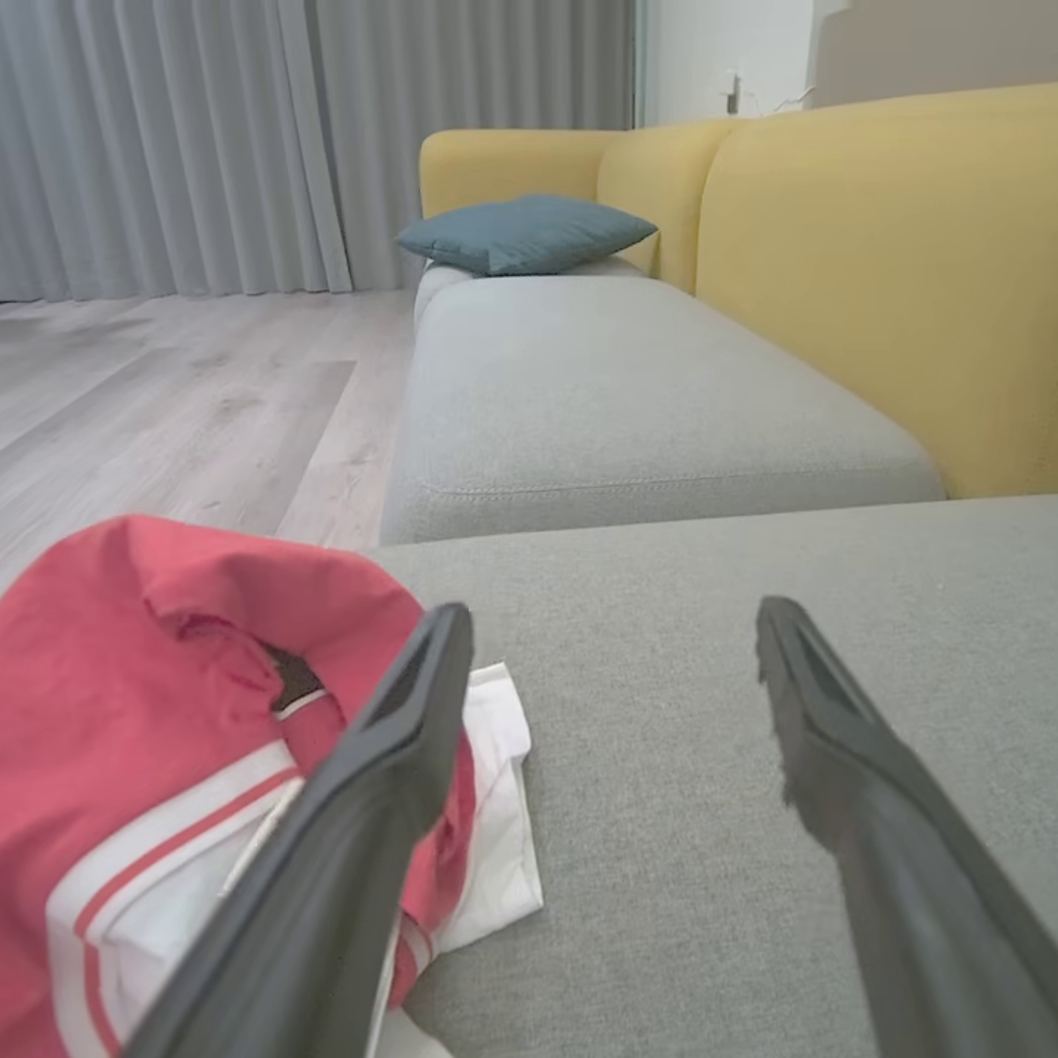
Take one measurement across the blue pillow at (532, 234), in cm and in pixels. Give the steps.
Real span ≈ 63.3 cm
Edges: (399, 241), (655, 229)
Span in the image = √((655 - 399)² + (241 - 229)²) = 256 px
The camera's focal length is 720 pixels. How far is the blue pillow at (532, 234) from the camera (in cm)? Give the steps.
Distance from the camera = focal length · real span / span in the image = 720 · 63.3 / 256 = 178.0 cm
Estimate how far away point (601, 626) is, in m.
0.37
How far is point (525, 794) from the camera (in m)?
0.27
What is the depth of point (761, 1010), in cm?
20.9
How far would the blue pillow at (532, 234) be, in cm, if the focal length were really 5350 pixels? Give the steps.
Distance from the camera = focal length · real span / span in the image = 5350 · 63.3 / 256 = 1322.9 cm
